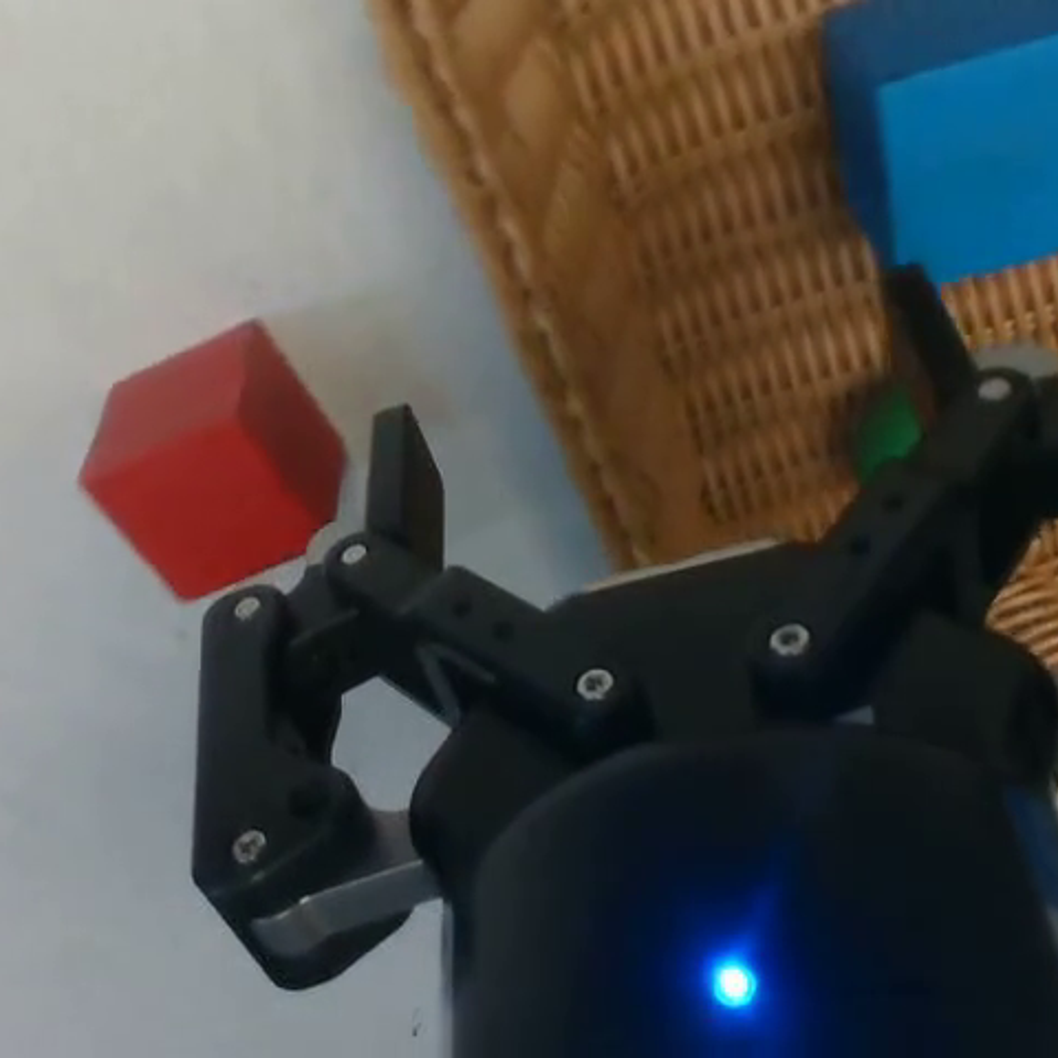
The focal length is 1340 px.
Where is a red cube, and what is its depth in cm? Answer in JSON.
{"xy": [212, 457], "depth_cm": 34.1}
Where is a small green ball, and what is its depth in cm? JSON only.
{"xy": [884, 426], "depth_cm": 35.3}
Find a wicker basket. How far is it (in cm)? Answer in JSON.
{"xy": [704, 331], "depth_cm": 36.2}
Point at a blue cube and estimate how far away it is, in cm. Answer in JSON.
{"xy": [984, 137], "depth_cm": 27.3}
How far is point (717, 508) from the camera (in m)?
0.397
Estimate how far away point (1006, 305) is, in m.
0.361
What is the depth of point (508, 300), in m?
0.297
